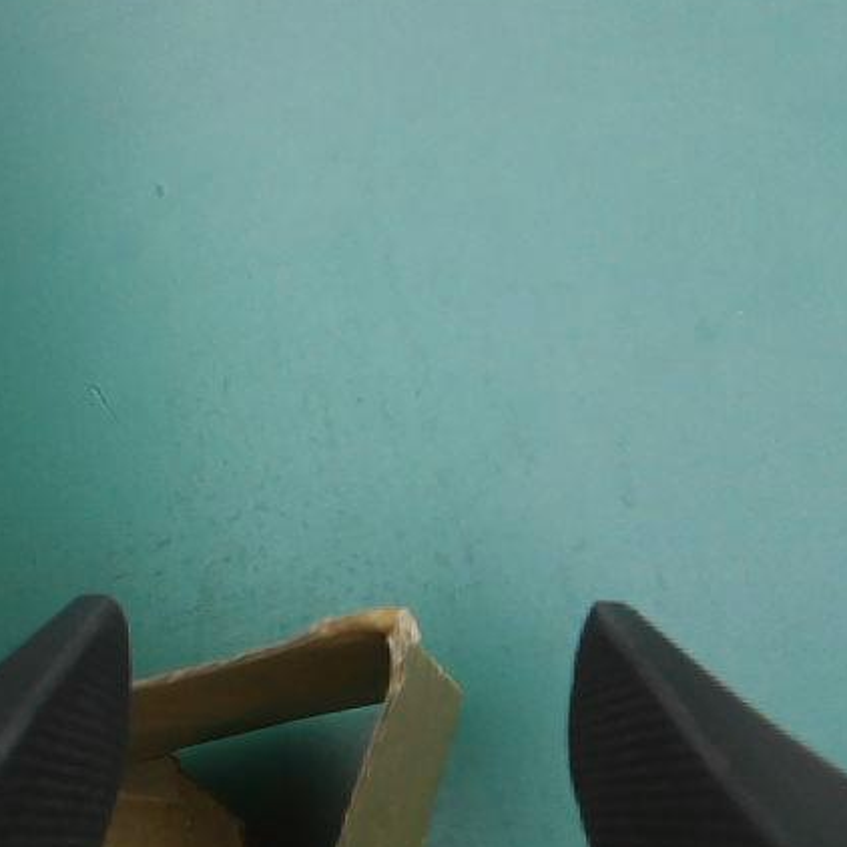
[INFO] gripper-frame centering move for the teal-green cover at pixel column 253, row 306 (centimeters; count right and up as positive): (-3.6, -2.9)
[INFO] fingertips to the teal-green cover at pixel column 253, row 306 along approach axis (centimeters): 28.3
